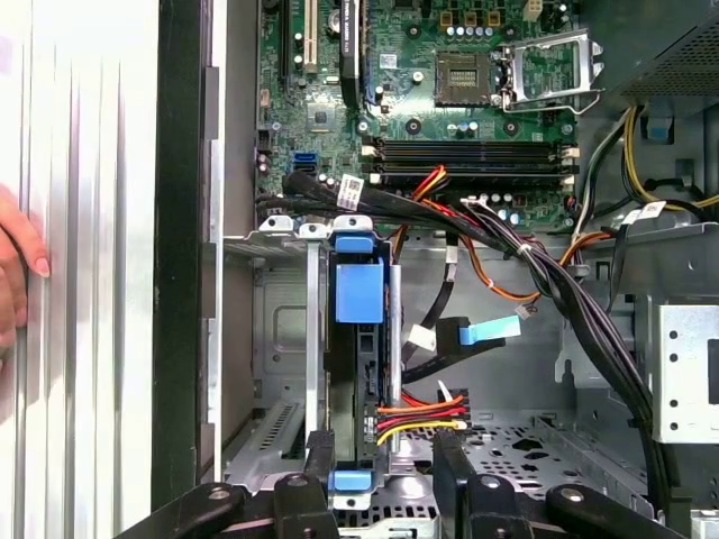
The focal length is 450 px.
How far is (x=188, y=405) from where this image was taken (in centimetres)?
18.1

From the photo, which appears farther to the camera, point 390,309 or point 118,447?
point 118,447

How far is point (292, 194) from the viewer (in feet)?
0.989

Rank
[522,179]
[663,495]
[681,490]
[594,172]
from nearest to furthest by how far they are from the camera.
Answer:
[681,490], [663,495], [522,179], [594,172]

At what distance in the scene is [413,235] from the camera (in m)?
0.347

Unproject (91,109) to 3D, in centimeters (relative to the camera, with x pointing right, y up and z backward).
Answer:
(-21.5, 13.3, -35.7)

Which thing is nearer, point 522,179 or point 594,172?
point 522,179

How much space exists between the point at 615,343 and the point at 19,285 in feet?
1.371

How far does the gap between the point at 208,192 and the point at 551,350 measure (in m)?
0.288

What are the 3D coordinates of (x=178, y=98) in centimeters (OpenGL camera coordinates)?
(-7.4, 7.3, -18.4)

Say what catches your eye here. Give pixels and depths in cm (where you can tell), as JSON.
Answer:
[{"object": "disk", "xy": [360, 294], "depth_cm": 19.8}, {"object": "black cable", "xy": [449, 340]}]

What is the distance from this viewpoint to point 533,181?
319mm

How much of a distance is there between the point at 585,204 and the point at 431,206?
12.6 cm

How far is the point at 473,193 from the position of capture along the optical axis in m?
0.332

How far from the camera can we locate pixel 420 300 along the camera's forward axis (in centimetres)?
35.3

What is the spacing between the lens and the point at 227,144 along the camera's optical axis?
0.873 feet

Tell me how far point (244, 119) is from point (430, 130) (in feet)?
0.453

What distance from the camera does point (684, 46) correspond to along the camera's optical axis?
0.812 ft
